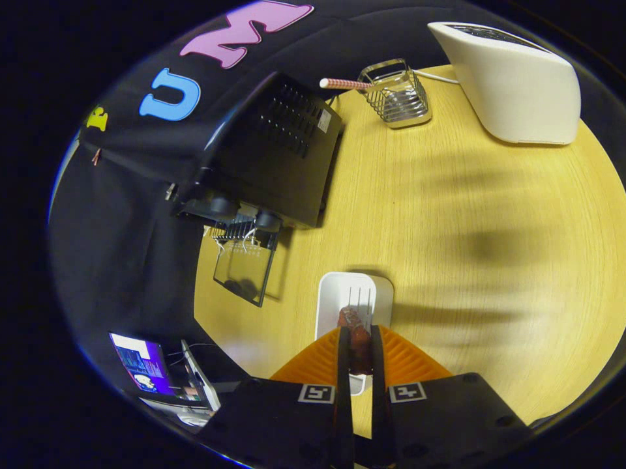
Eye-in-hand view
Which is at less depth: the white rectangular tray or pixel (502, 241)? Answer: Pixel (502, 241) is the nearer one.
Estimate the distance between the camera and the striped paper straw. Measure in mm. Answer: Around 194 millimetres.
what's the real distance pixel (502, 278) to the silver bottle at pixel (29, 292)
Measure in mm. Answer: I don't see any silver bottle in this image.
Between pixel (446, 314) and pixel (237, 243), what's closest to the camera? Answer: Pixel (446, 314) sits closer.
Locate a black toaster oven and estimate the distance from the camera (mm). Answer: (273, 150), 248 millimetres
Need depth of the pale wooden counter at pixel (488, 260) from the camera. Measure in mm. Answer: Maybe 152 millimetres.
Depth reading at pixel (263, 241) (mm)? Answer: 360 millimetres.
